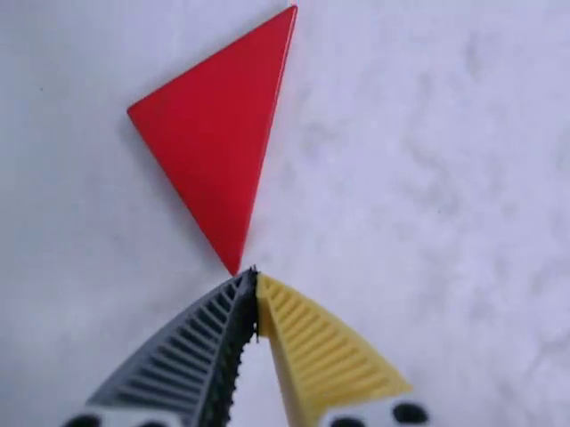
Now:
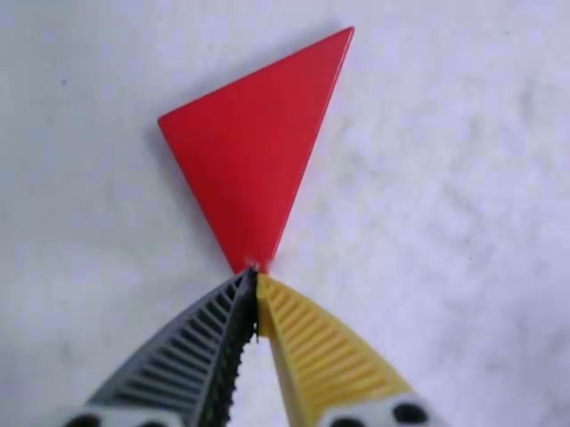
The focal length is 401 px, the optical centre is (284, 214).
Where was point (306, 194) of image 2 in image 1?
[271, 164]
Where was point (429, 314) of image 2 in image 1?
[404, 270]
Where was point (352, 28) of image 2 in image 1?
[295, 7]
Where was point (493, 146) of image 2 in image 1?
[447, 99]
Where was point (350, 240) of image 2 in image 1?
[318, 205]
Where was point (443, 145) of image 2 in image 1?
[398, 103]
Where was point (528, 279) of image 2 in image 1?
[500, 227]
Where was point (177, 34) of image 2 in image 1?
[138, 29]
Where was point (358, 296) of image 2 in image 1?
[332, 259]
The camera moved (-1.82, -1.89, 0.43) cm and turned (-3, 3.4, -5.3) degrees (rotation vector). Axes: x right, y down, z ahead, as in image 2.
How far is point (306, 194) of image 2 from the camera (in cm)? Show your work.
Same point in image 1: (271, 164)
Lens distortion: small
Corrected for the turn = (271, 164) rotated by (3, -3.4, 5.3) degrees = (253, 140)
Disparity in y = 140 - 194 = -54 px
Pixels from centre = 140 - 214 = -74 px
Depth = (focal length * move down - pixels from centre * move ahead) / disparity = (401 * (-1.89) - (-74) * 0.43) / (-54) = (-757.89 - (-31.82)) / (-54) = -726.07 / (-54) = 13.4 cm
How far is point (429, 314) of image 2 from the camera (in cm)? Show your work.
Same point in image 1: (404, 270)
Lens distortion: small
Corrected for the turn = (404, 270) rotated by (3, -3.4, 5.3) degrees = (373, 258)
Disparity in x = 373 - 429 = -56 px
Pixels from centre = 373 - 284 = 89 px
Depth = (focal length * move right - pixels from centre * move ahead) / disparity = (401 * (-1.82) - 89 * 0.43) / (-56) = (-729.82 - 38.27) / (-56) = -768.09 / (-56) = 13.7 cm
